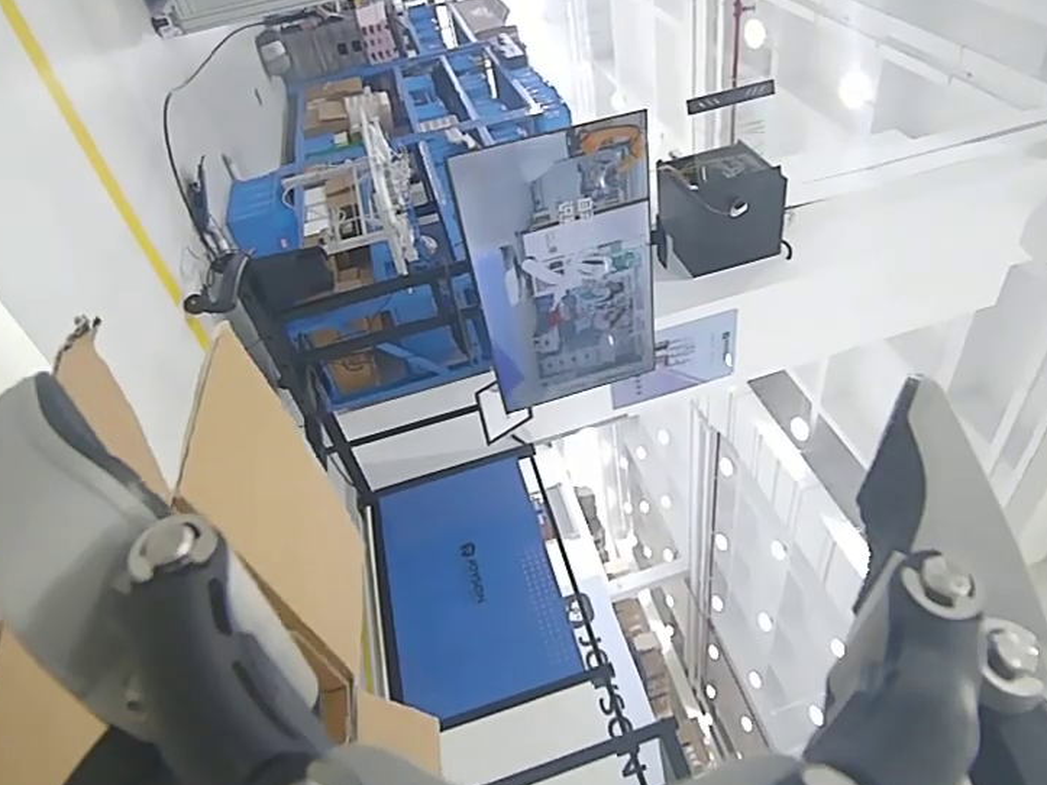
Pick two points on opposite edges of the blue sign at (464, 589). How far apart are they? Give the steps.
Real size ≈ 76.5 cm
Endpoints: (390, 612), (551, 564)
Size in the image = √((551 - 390)² + (612 - 564)²) = 168 px
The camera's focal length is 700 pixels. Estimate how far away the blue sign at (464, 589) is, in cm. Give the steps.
Depth = focal length · real size / size in the image = 700 · 76.5 / 168 = 318.8 cm
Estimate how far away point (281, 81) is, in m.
4.636
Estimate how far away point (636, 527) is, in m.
6.970
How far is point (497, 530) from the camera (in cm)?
333.6
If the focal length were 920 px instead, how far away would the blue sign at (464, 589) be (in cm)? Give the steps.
Depth = focal length · real size / size in the image = 920 · 76.5 / 168 = 418.9 cm
